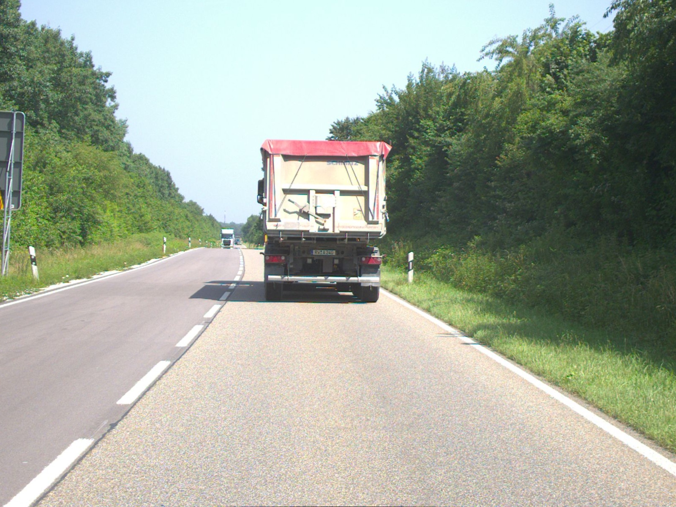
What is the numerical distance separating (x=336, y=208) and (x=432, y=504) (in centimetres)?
2098

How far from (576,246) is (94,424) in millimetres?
23244

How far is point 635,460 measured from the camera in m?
9.83

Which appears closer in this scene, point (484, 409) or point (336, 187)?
point (484, 409)

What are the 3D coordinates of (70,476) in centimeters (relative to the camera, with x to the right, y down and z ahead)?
(-165, 137, 892)

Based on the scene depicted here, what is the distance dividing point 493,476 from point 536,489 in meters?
0.51

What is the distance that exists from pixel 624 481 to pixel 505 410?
356cm

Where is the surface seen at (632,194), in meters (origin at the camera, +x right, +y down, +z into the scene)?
(6.50, -1.30, 31.95)

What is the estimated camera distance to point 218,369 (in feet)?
51.2

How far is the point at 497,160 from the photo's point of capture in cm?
5008

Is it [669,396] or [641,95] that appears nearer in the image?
[669,396]

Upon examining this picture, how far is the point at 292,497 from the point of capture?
8.36 metres

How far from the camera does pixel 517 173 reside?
47130 millimetres

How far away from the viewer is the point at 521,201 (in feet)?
151

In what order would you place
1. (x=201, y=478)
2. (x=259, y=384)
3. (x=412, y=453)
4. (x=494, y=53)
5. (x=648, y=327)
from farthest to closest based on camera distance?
(x=494, y=53), (x=648, y=327), (x=259, y=384), (x=412, y=453), (x=201, y=478)

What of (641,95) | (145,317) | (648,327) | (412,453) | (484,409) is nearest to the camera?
(412,453)

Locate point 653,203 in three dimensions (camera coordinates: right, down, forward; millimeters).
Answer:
(6502, -1029, 29869)

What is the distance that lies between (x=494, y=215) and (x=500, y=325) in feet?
97.1

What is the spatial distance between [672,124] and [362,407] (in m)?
17.4

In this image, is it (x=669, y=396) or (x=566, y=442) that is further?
(x=669, y=396)

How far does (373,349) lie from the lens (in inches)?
728

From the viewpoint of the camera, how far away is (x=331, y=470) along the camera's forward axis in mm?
9211

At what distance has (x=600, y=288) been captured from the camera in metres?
25.3
